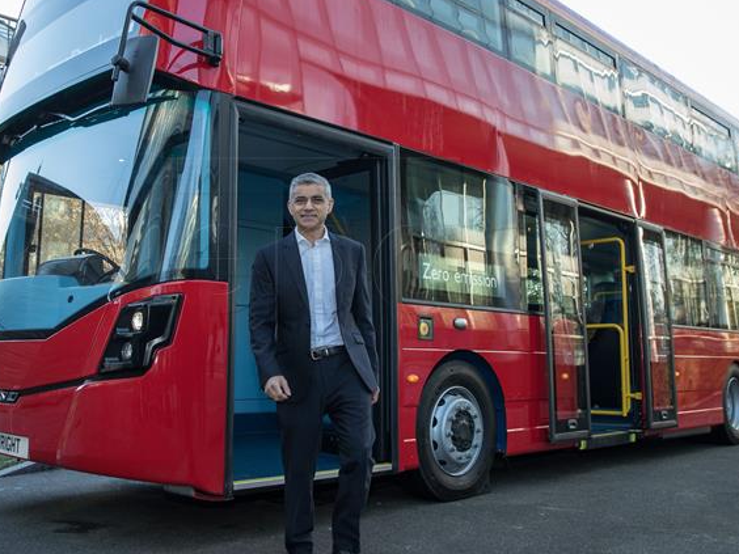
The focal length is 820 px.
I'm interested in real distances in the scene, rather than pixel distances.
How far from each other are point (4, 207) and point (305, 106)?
2.12 metres

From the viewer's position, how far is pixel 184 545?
4.65 meters

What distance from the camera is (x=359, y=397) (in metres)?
4.07

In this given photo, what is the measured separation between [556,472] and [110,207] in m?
5.36

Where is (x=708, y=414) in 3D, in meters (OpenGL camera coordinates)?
(4.02, -1.63, -10.07)

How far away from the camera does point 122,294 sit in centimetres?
431

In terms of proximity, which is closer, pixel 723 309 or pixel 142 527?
pixel 142 527

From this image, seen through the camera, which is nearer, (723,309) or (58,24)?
(58,24)

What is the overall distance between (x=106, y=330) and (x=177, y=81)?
141 cm

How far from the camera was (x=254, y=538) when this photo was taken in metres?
4.87

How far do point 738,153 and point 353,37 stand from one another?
8672mm

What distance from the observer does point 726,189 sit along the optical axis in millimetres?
11523

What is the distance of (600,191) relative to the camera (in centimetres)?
830

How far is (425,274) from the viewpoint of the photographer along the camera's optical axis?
6.02 m

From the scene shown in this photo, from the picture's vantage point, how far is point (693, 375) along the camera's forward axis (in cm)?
974

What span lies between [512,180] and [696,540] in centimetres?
316

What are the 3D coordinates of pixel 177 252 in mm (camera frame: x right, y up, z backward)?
(-1026, 133, -4309)

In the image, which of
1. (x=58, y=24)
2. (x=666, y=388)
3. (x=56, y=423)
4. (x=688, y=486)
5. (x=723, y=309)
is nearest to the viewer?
(x=56, y=423)

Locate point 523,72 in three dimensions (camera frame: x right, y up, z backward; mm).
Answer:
(1380, 1840, -7383)

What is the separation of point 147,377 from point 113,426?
0.31 meters

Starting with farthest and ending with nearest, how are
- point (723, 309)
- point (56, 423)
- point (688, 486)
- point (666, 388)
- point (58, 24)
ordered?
point (723, 309) > point (666, 388) > point (688, 486) > point (58, 24) > point (56, 423)

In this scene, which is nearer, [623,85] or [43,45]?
[43,45]

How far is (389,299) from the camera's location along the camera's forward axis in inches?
222
